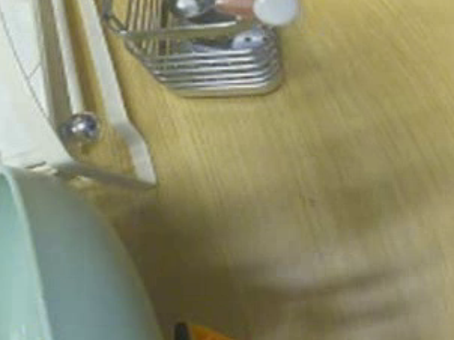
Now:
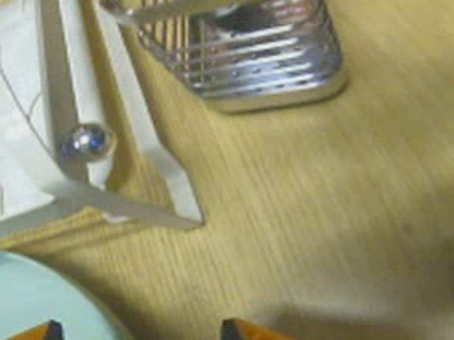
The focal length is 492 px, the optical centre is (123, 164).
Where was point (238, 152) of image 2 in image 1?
[188, 129]
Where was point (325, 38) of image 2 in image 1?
[275, 54]
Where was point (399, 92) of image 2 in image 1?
[323, 97]
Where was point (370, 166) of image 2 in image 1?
[292, 153]
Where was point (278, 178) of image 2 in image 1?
[220, 155]
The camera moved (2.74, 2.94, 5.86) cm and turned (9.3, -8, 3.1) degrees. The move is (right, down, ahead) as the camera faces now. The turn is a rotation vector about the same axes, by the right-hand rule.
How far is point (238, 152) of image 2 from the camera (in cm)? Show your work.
In image 1: (188, 129)
Lens distortion: too large to triangulate
Depth: about 24.1 cm
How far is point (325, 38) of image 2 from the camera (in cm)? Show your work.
In image 1: (275, 54)
Lens distortion: too large to triangulate
Depth: about 20.9 cm
